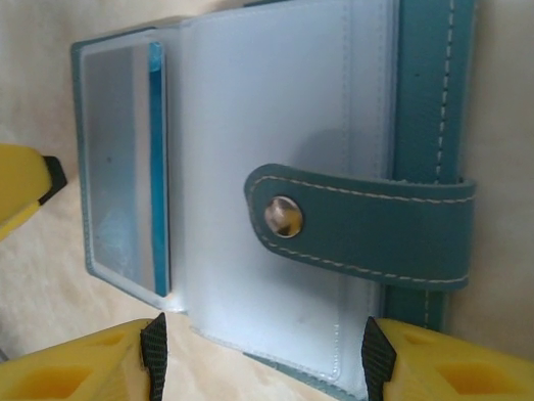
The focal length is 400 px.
1. Once the photo is flipped left to right, which side of the frame holds the bright blue strip, left or right?
right
2. To move the bright blue strip toward the frame edge it is already nearest, should the wrist yaw left or right?
right
